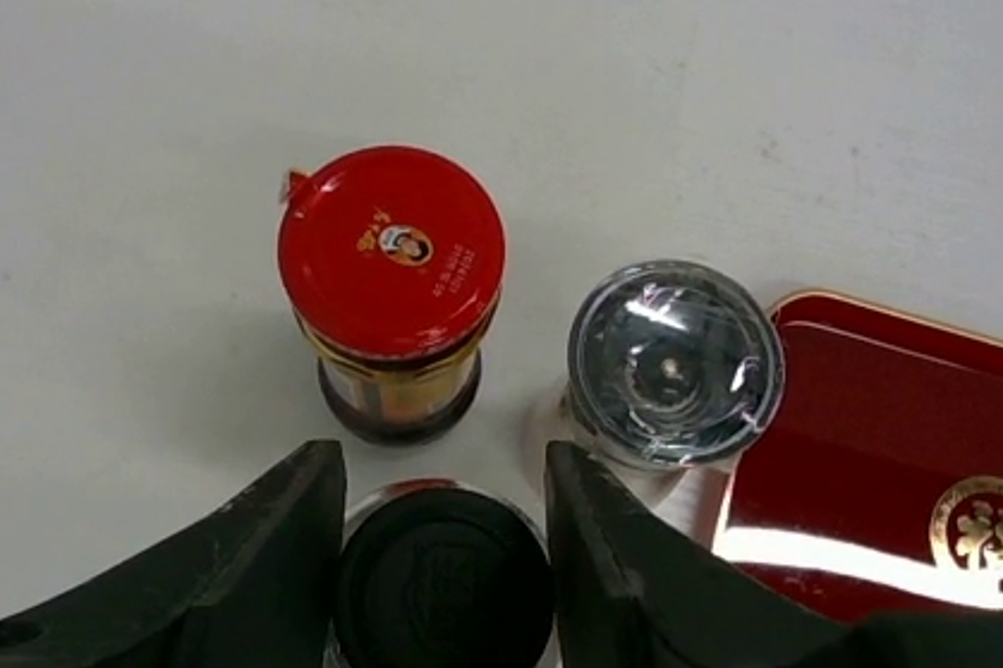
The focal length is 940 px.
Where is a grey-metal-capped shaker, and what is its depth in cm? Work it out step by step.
Location: (673, 362)
Opposite edges: (568, 367), (783, 367)
Span in pixels = 783 - 568 = 215 px
Actual span ~ 6.3 cm
Distance from the camera = focal length * actual span / span in pixels = 940 * 6.3 / 215 = 27.5 cm
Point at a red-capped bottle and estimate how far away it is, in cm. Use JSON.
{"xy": [393, 262], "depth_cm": 26.6}
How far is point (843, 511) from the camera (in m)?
0.39
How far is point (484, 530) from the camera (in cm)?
13.1
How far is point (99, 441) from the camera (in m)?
0.38
